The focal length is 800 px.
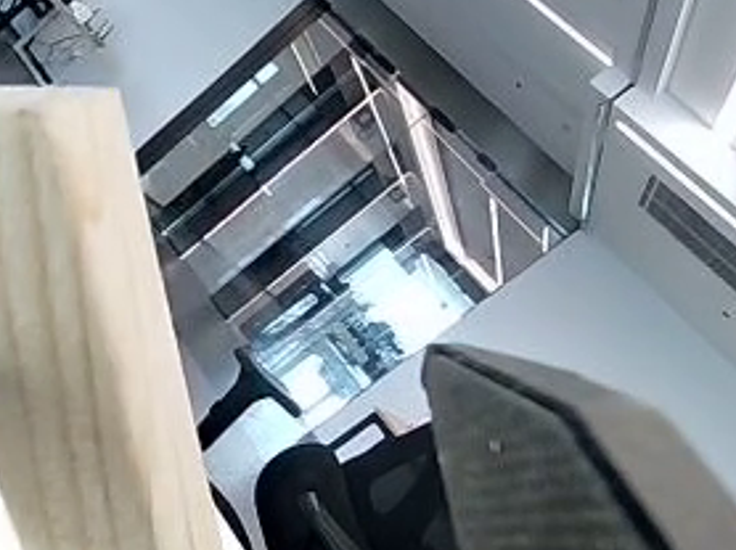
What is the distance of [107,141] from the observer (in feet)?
0.311

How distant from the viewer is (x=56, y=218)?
8.5cm

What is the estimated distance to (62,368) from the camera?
9.0 centimetres

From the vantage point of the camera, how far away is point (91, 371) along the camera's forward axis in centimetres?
9.0

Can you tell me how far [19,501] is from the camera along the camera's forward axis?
3.71 inches

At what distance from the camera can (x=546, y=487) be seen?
7.5cm

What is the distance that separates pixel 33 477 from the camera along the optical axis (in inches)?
3.67
